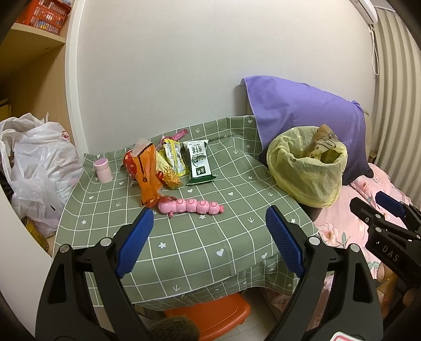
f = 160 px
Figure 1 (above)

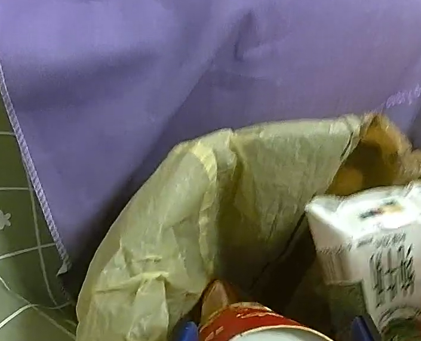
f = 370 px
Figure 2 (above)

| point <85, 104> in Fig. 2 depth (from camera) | 18.4 centimetres |
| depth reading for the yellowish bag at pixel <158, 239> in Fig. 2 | 14.0 centimetres |
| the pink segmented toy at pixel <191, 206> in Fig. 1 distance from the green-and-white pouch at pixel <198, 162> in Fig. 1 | 15.6 centimetres |
